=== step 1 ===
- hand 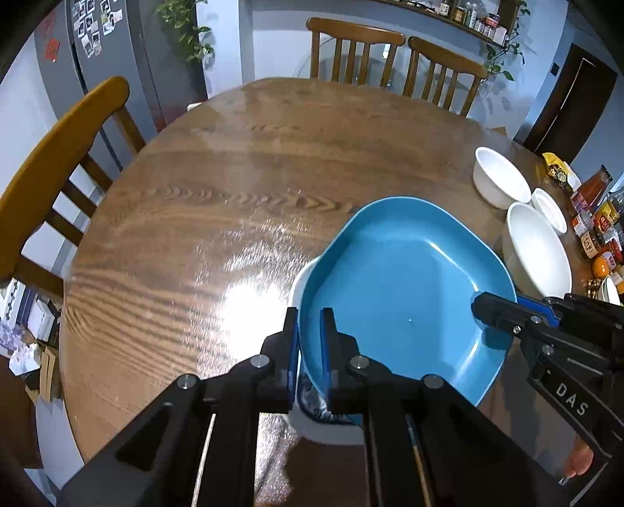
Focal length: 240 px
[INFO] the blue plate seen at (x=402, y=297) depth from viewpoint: 0.14 meters
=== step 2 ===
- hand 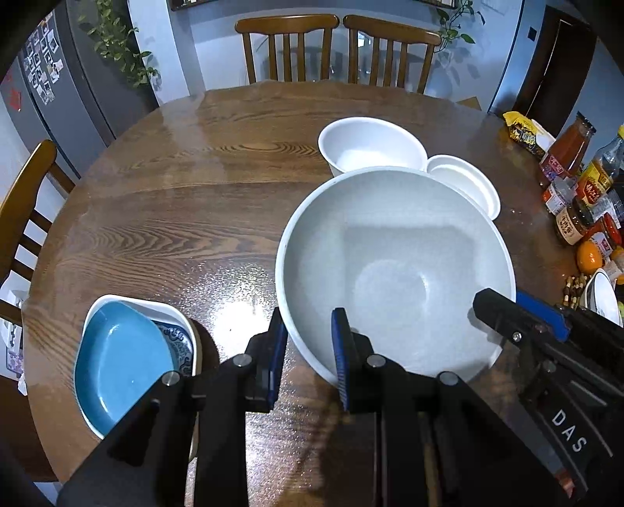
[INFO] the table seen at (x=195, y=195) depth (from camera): 0.26 meters
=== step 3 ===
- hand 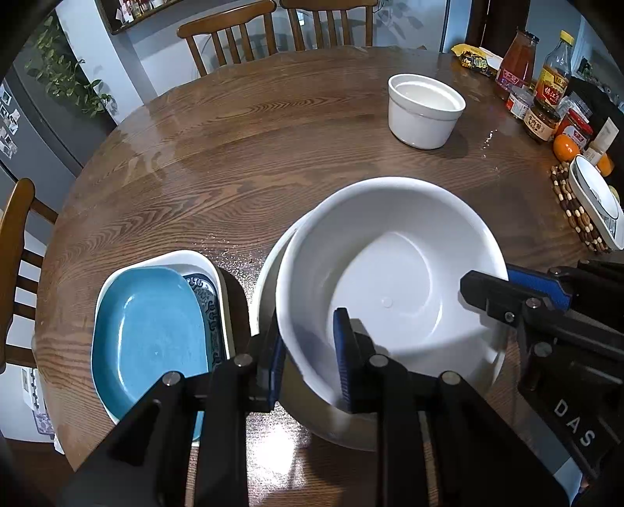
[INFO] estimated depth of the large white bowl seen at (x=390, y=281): 0.14 meters
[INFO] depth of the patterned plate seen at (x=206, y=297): 0.17 meters
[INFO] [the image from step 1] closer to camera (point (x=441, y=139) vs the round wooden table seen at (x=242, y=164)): the round wooden table seen at (x=242, y=164)
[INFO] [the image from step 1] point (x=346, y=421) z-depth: 0.14 meters
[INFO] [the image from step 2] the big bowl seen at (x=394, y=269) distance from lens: 0.17 meters
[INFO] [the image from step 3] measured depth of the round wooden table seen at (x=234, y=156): 0.25 meters
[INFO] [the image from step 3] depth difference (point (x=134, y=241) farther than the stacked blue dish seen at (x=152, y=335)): 0.06 meters
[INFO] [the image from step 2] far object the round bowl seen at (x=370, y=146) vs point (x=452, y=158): the round bowl seen at (x=370, y=146)
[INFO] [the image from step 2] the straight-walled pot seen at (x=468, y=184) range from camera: 0.21 meters
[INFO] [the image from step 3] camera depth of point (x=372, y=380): 0.07 meters
